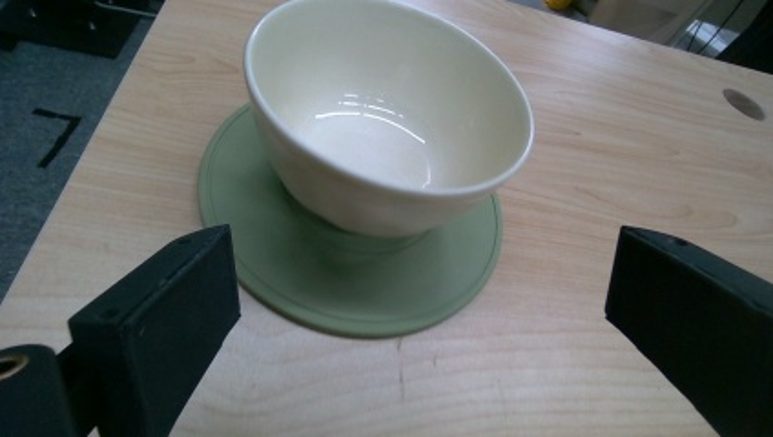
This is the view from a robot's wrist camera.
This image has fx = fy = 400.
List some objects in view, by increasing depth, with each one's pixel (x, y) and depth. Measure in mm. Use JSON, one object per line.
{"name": "green round coaster", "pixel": [323, 277], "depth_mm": 174}
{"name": "white ceramic bowl", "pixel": [380, 117], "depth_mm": 224}

